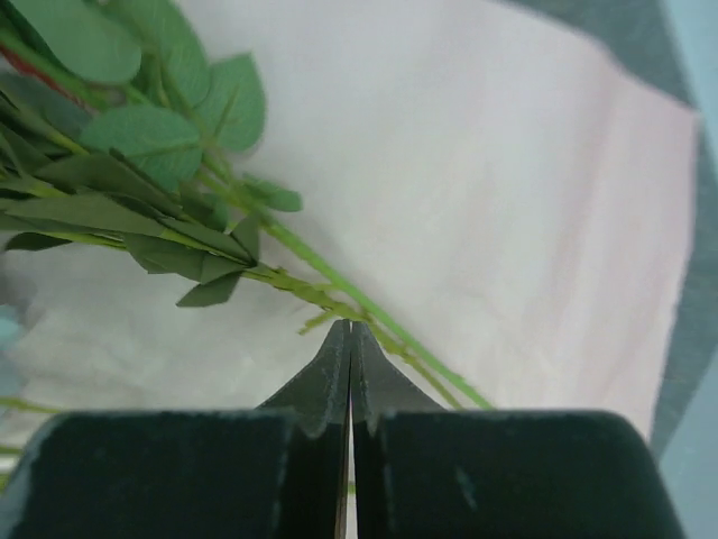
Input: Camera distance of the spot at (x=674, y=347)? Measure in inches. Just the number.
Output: 17.2
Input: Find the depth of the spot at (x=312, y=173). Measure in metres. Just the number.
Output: 0.209
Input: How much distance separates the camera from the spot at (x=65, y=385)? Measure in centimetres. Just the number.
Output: 16.5
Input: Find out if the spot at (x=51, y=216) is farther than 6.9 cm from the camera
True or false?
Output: true
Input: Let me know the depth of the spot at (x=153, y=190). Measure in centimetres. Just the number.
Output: 14.6
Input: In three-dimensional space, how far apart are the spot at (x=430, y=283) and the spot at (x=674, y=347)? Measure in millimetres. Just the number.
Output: 338
